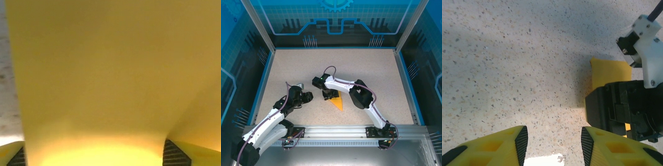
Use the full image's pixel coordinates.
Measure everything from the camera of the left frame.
what's the in-plane offset to the paper at (x=107, y=24) from the tool tip's line
0.3 cm to the right, 4.6 cm up

how far do I still have to push forward to be even with the paper at (x=107, y=24)
1.5 cm

